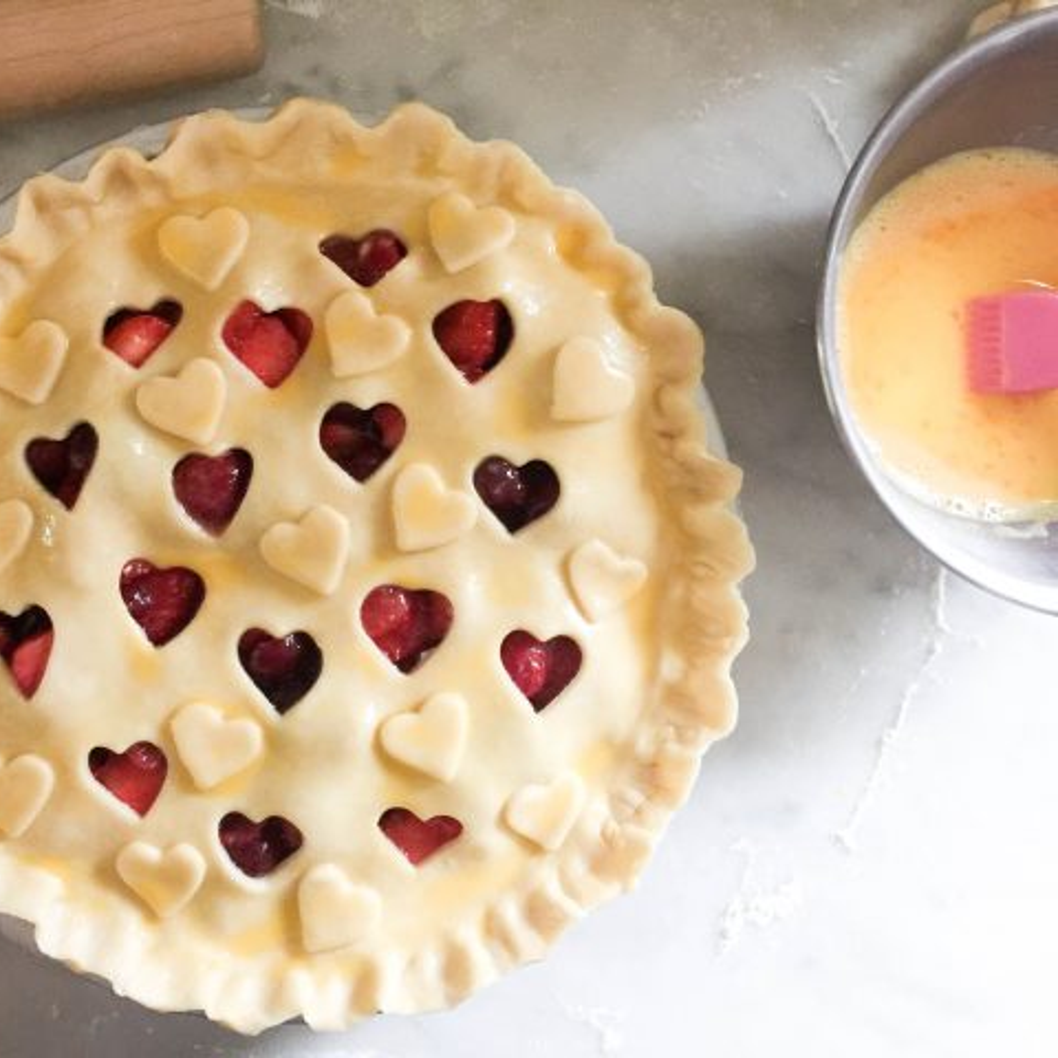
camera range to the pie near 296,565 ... 68.3 cm.
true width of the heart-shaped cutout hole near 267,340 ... 2.3 cm.
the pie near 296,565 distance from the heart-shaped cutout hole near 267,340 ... 6.3 cm.
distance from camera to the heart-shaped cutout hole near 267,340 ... 69.9 cm.
